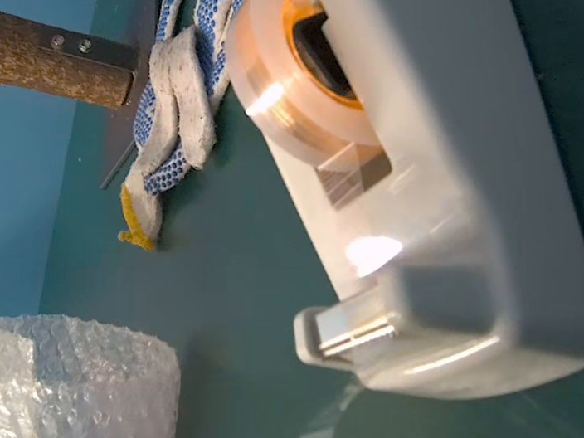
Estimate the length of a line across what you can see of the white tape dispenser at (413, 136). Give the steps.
Real size ≈ 6.3 cm
Edges: (279, 169), (542, 106)
Apparent size = √((542 - 279)² + (169 - 106)²) = 270 px
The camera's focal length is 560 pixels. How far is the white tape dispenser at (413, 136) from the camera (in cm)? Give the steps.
Distance = focal length × real size / apparent size = 560 × 6.3 / 270 = 13.1 cm
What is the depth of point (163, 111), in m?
0.356
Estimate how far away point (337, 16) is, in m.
0.127
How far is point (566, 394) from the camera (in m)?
0.115
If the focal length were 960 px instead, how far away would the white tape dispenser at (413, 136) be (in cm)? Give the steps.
Distance = focal length × real size / apparent size = 960 × 6.3 / 270 = 22.4 cm
